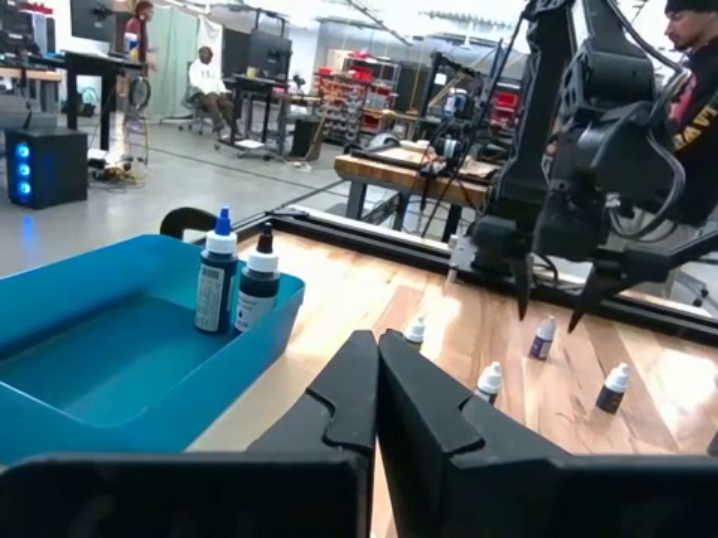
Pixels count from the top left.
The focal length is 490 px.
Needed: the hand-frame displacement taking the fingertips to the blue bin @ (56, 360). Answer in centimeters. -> left 23.7 centimeters, down 14.3 centimeters, forward 24.2 centimeters
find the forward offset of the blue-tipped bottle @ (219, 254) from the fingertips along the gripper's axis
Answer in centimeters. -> about 31.6 centimeters
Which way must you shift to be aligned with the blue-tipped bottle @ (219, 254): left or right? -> left
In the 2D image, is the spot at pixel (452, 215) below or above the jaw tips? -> above
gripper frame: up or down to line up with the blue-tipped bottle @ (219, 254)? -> down
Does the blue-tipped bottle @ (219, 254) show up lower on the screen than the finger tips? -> no
